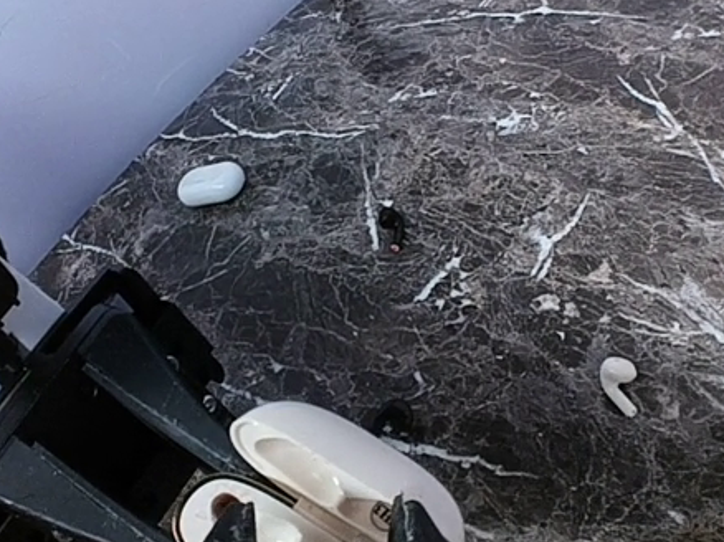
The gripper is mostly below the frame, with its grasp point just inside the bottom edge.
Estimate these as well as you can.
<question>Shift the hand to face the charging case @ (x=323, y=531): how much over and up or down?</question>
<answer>right by 0.0 cm, down by 1.1 cm</answer>
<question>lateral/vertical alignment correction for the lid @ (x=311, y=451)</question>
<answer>left by 0.2 cm, up by 0.6 cm</answer>
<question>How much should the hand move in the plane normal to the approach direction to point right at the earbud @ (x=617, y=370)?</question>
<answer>right by 14.3 cm, down by 7.6 cm</answer>
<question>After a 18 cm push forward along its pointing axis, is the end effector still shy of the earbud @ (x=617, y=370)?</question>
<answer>no</answer>
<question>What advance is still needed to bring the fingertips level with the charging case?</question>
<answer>approx. 0.6 cm</answer>
